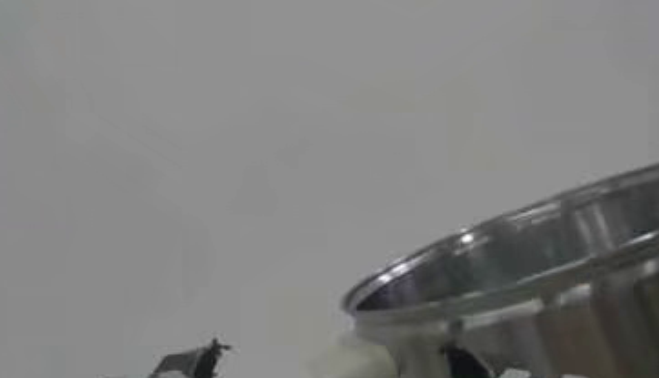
distance camera point (235,139)
(Unit: centimetres) A rough figure will do.
Answer: The depth is 72 cm.
In this picture, how far from the camera is point (623,353)? (Unit: centimetres) A rough figure will do.
Answer: It's about 28 cm away.
Would point (445,275) be more than 80 cm from the camera in this shot?
Answer: nope
Can you tell if point (448,271) is closer to the camera than point (161,4)?
Answer: yep
For this image, determine the depth of point (415,200). (Unit: centimetres) A rough figure will do.
Answer: Estimated at 78 cm.
Estimate how far from the lens point (135,6) is. (Unit: centimetres) A rough figure will do.
Answer: Around 71 cm.
